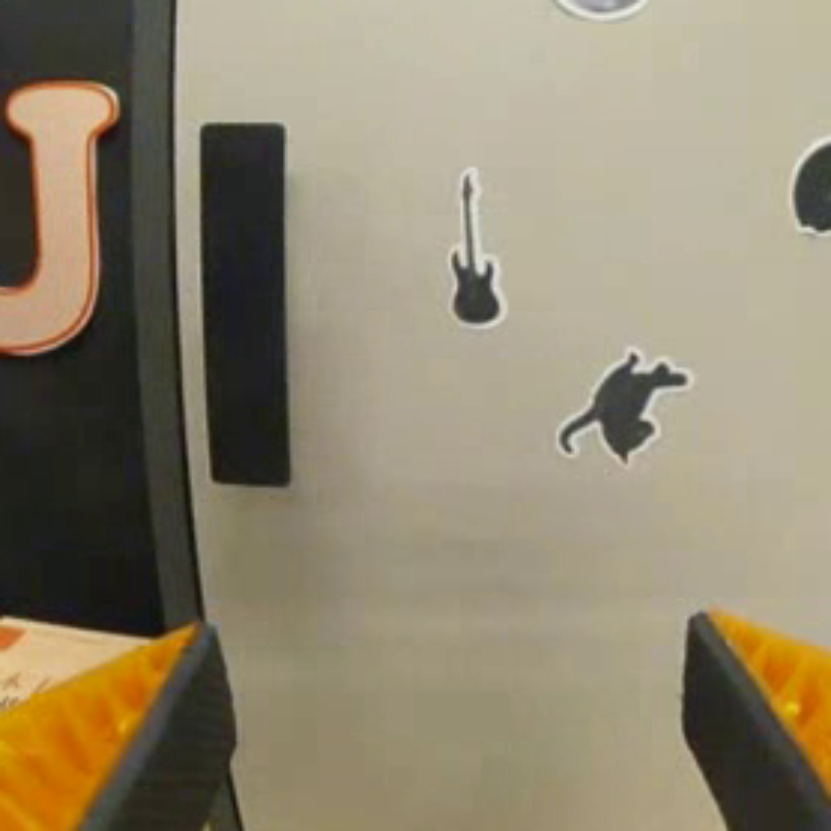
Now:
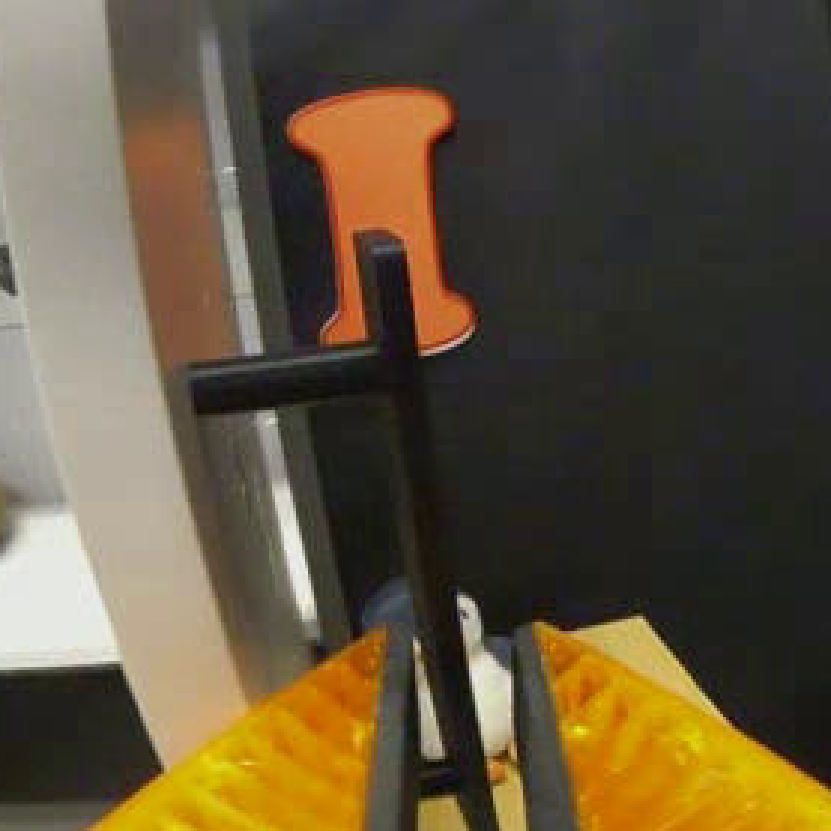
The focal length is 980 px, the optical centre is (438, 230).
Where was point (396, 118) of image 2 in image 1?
out of view
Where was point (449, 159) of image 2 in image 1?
out of view
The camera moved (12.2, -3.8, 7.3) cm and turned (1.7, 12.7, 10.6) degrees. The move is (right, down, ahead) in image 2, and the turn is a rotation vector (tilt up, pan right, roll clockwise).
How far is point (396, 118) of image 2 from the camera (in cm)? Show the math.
Same point in image 1: out of view, so can't triangulate
Depth ≈ 94.5 cm
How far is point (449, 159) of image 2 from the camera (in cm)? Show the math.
Same point in image 1: out of view, so can't triangulate
Depth ≈ 95.7 cm
